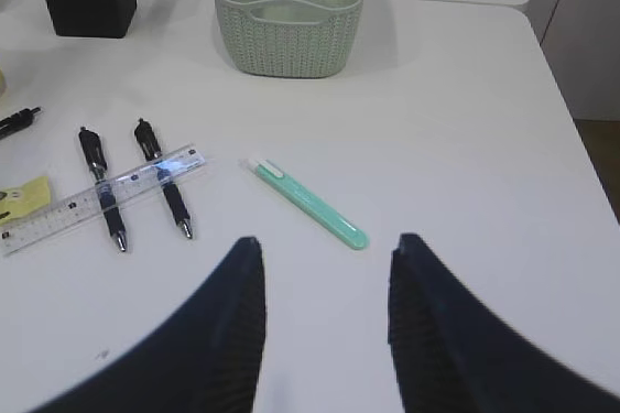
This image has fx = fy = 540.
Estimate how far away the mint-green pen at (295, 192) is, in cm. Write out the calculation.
Real span ≈ 12.6 cm
Edge pixels: (252, 159), (366, 246)
Span in pixels = √((366 - 252)² + (246 - 159)²) = 143 px
Distance from the camera = focal length × real span / span in pixels = 540 × 12.6 / 143 = 47.6 cm
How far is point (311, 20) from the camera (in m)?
0.540
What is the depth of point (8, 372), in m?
0.343
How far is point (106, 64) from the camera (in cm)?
57.6
